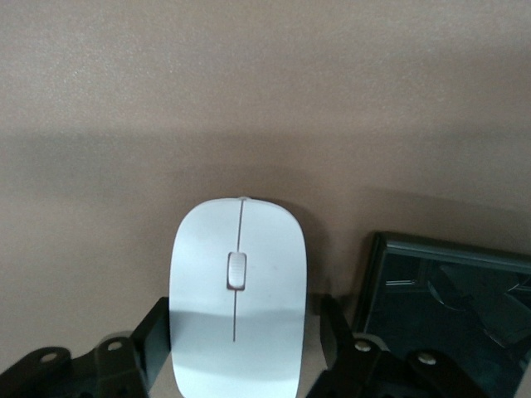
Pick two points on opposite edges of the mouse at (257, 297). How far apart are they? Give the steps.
Actual size ≈ 5.5 cm
Opposite edges: (169, 297), (305, 297)
Size in the image = 305 − 169 = 136 px
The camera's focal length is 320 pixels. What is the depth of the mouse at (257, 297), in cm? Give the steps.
Distance = focal length × actual size / size in the image = 320 × 5.5 / 136 = 12.9 cm
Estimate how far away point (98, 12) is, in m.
0.126
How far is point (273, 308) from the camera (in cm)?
12.7
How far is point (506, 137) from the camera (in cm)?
12.7
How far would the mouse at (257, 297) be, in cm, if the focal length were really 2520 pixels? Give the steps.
Distance = focal length × actual size / size in the image = 2520 × 5.5 / 136 = 101.9 cm
